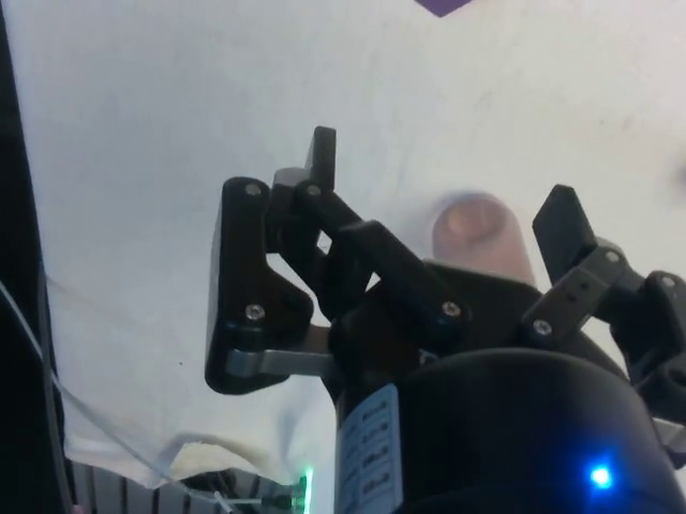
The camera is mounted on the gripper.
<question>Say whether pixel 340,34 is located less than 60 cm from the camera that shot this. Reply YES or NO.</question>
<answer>YES</answer>
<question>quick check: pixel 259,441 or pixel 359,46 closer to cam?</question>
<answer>pixel 359,46</answer>
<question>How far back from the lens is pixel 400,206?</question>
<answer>48 cm</answer>
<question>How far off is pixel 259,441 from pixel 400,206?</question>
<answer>35 cm</answer>
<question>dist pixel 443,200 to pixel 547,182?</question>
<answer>7 cm</answer>
